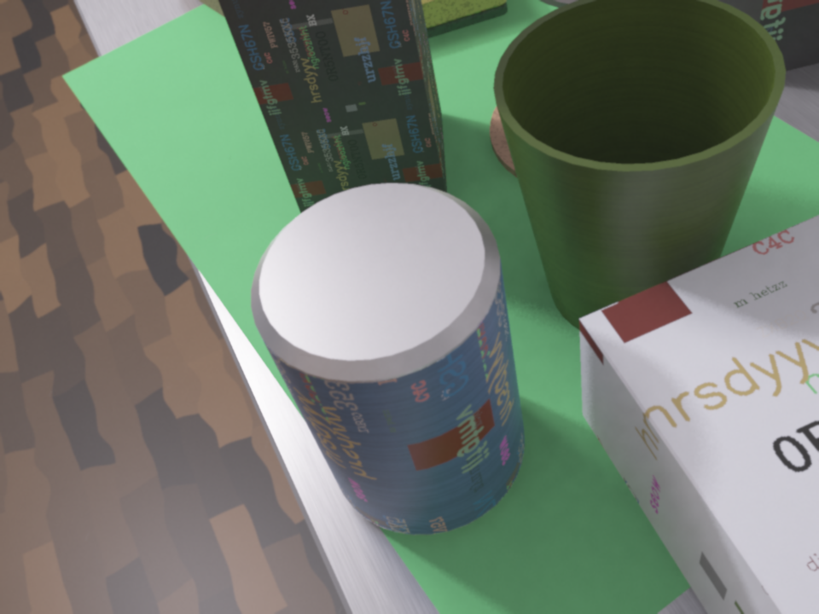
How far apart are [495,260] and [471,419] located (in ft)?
0.16

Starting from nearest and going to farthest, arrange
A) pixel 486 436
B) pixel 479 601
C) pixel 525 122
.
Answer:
pixel 486 436 < pixel 479 601 < pixel 525 122

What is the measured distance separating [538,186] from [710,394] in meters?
0.09

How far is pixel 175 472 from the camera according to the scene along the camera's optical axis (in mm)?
1341

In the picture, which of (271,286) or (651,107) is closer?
(271,286)

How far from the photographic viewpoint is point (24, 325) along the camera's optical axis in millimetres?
1586

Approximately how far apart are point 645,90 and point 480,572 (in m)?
0.19

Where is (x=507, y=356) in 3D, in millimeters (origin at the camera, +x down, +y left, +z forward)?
(15, -30, 271)

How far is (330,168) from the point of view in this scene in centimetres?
39.4

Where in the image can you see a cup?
(634, 113)

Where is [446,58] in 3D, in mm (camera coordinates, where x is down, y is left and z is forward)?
(-137, -20, 485)

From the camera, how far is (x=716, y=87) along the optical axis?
0.32 m

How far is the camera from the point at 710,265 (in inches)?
11.43

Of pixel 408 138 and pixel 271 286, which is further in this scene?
pixel 408 138

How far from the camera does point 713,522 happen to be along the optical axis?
9.56 inches

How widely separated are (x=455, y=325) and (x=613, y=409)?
0.276 ft

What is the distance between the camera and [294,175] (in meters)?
0.40

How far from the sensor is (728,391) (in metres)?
0.26
